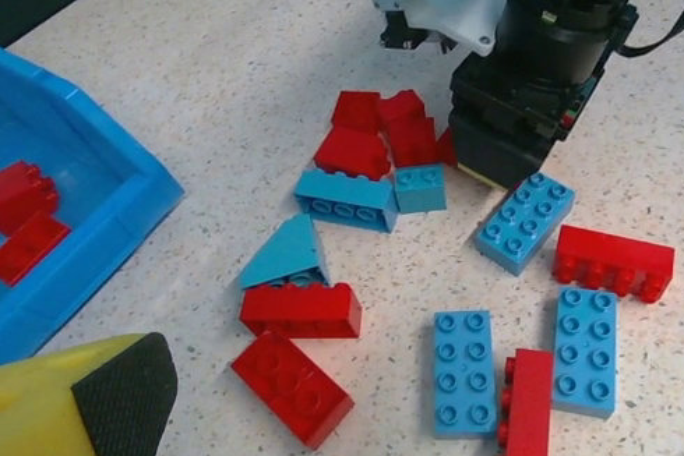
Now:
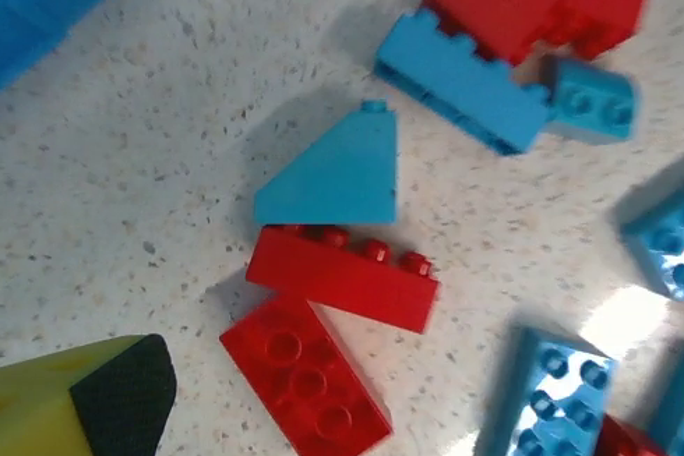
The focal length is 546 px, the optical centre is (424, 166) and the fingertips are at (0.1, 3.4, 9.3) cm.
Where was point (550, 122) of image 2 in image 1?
[394, 190]
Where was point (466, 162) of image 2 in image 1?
[370, 243]
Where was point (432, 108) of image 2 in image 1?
[342, 222]
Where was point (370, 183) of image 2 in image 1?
[299, 248]
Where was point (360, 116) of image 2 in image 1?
[290, 221]
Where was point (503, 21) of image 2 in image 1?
[356, 157]
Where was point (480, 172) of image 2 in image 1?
[380, 245]
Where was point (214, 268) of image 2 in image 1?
[230, 350]
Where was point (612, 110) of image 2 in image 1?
[425, 173]
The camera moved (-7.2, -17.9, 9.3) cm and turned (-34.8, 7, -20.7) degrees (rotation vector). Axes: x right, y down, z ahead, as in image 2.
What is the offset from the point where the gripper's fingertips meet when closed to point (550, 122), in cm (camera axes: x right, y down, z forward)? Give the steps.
Same point in image 1: (394, 190)
Lens distortion: small
Without the rotation = (394, 190) rotated by (34.8, -7, 20.7) degrees = (375, -204)
Shift in y = -204 − 122 = -326 px
Pixels from centre = -204 − 166 = -370 px
Depth = (focal length × move down − pixels from centre × move ahead) / shift = (546 × (-17.9) − (-370) × 9.3) / (-326) = (-9773.4 − (-3441)) / (-326) = -6332.4 / (-326) = 19.4 cm
Right of the camera = (x − centre x) × depth / focal length = (550 − 424) × 19.4 / 546 = 4.5 cm
Down from the camera = (y − centre y) × depth / focal length = (122 − 166) × 19.4 / 546 = -1.6 cm
From the fingertips = (right, down, depth) − fingertips = (4.5, -1.6, 19.4) − (0.1, 3.4, 9.3) = (4.4, -5.0, 10.1) cm
Between the fingers? no
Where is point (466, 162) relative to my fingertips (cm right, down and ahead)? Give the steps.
Same point in image 1: (370, 243)
Lens distortion: small
Without the rotation = (370, 243) rotated by (34.8, -7, 20.7) degrees = (330, -148)
Shift in y = -148 − 162 = -310 px
Pixels from centre = -148 − 166 = -314 px
Depth = (focal length × move down − pixels from centre × move ahead) / shift = (546 × (-17.9) − (-314) × 9.3) / (-310) = (-9773.4 − (-2920.2)) / (-310) = -6853.2 / (-310) = 22.1 cm
Right of the camera = (x − centre x) × depth / focal length = (466 − 424) × 22.1 / 546 = 1.7 cm
Down from the camera = (y − centre y) × depth / focal length = (162 − 166) × 22.1 / 546 = -0.2 cm
From the fingertips = (right, down, depth) − fingertips = (1.7, -0.2, 22.1) − (0.1, 3.4, 9.3) = (1.6, -3.6, 12.8) cm
Between the fingers? no
